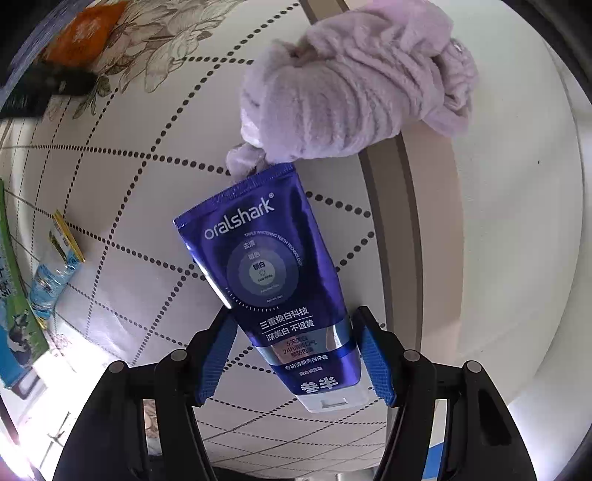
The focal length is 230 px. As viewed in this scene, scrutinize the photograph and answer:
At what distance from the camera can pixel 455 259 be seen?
0.356 ft

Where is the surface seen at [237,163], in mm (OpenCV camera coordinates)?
(-23, -35, 86)

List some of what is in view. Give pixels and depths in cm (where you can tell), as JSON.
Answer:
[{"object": "green-blue packet", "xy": [14, 318]}, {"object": "white wall", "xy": [518, 221]}, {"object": "light blue sachet", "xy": [55, 269]}, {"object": "blue toothpaste tube", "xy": [285, 281], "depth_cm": 8.9}, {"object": "lilac towel", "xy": [355, 77]}]

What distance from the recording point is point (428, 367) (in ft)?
0.204

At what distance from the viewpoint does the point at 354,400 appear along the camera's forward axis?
0.399 feet

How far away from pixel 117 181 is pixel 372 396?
8.86 inches

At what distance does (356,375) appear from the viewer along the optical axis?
11.0 centimetres

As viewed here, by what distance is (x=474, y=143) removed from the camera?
8.7 centimetres

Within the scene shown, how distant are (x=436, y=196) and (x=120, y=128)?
0.175 m

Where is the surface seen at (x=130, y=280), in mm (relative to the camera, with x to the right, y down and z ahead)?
(-102, 18, 115)

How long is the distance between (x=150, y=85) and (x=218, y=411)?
0.784 feet

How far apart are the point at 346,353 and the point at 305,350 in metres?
0.020

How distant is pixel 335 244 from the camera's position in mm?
105

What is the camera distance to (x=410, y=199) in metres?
0.099

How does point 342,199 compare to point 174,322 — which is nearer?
point 342,199

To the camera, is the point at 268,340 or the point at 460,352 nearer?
the point at 268,340

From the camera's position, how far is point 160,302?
0.390 ft

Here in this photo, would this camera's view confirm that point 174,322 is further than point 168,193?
Yes
